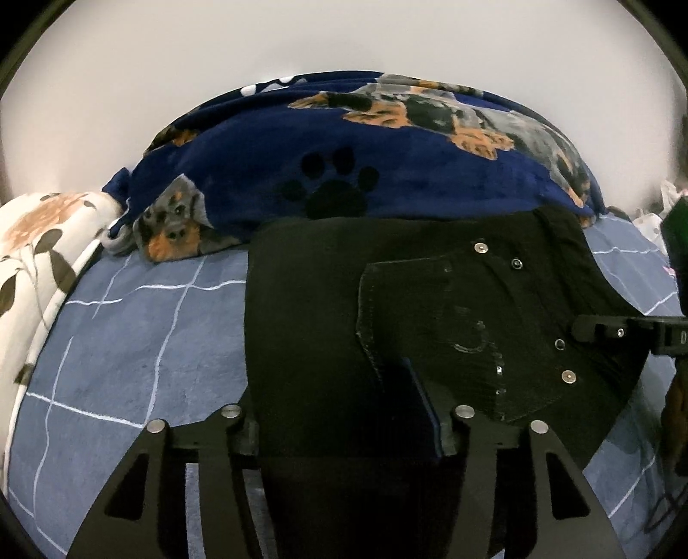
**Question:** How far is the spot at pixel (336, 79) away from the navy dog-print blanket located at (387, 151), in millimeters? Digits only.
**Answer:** 177

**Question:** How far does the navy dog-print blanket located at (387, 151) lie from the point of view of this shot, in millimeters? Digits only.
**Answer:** 204

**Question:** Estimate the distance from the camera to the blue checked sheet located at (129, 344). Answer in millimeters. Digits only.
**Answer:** 153

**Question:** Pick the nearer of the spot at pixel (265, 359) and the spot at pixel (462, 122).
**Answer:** spot at pixel (265, 359)

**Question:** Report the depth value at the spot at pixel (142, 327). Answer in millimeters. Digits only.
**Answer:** 167

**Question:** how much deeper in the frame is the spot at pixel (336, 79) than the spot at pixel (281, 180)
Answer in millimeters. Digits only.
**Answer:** 66

